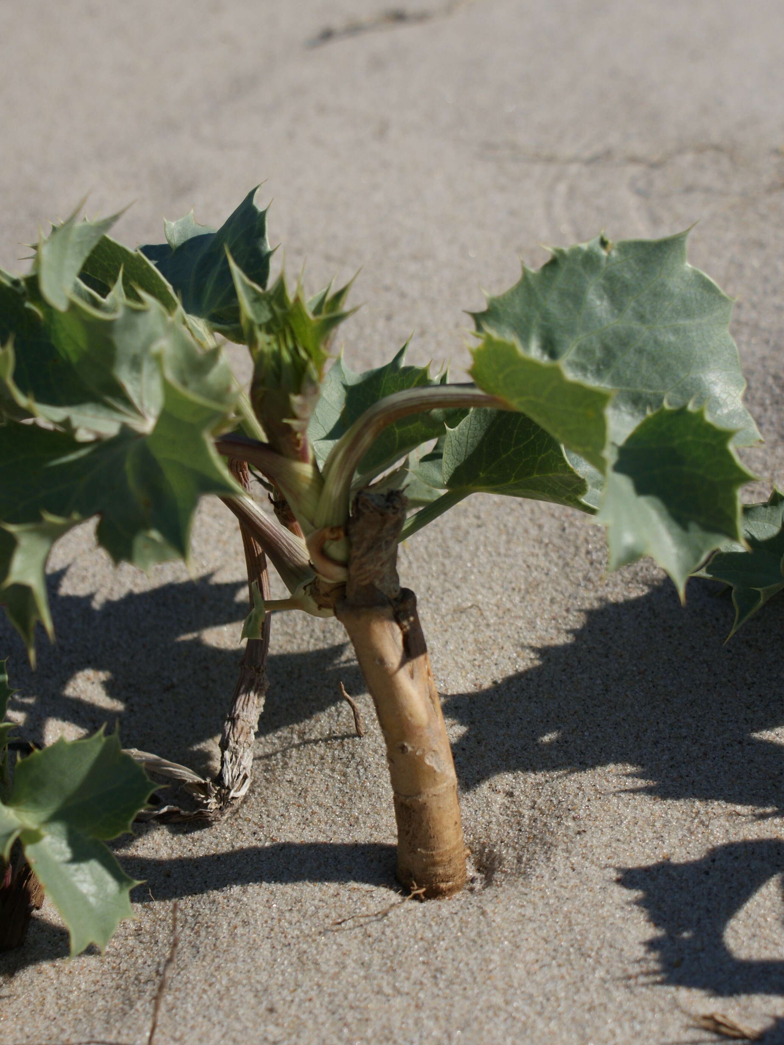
**Given 20 cm, is the small root at stem base located at 373,914 nearer the camera than that?
A. No
B. Yes**
A

**Checking: how far is the spot at pixel 282,645 from my camera right now?
A. 19.6 cm
B. 37.9 cm
C. 73.2 cm**
B

**Is the pale stem sheath located at 369,435 more than 67 cm from where the picture was taken?
A. Yes
B. No**
B

**From the spiny leaf located at 621,335, how far is the thick brown stem located at 404,698?
A. 3.6 cm
B. 5.6 cm
C. 8.6 cm**
C

**Estimate the camera's range to the thick brown stem.
A. 28.7 cm
B. 18.0 cm**
A

